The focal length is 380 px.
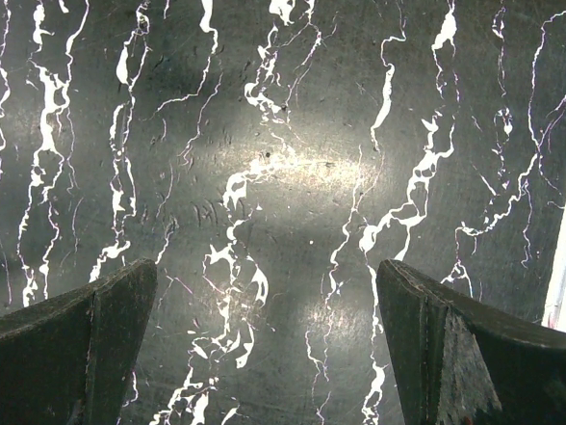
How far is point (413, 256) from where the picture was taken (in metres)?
0.283

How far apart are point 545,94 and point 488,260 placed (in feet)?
0.424

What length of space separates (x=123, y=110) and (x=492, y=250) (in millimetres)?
298

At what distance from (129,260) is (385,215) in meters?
0.198

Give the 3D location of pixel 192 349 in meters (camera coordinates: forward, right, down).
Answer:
(0.290, -0.070, 0.106)

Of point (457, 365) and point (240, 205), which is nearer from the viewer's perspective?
point (457, 365)

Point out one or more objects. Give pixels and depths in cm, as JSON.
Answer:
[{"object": "black marbled table", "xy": [267, 181], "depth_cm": 28.6}]

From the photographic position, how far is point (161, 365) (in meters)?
0.291

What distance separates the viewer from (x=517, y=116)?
0.279 m

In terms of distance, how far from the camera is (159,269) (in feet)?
0.951

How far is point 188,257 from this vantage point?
0.948 feet

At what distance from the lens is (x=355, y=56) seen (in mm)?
282

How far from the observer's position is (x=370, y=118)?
0.927ft

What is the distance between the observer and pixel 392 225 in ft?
0.929

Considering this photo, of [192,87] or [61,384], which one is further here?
[192,87]

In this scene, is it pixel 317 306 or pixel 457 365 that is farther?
pixel 317 306

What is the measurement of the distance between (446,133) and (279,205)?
135 millimetres

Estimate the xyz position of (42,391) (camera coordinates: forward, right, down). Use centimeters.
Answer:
(7.6, -4.9, 3.7)
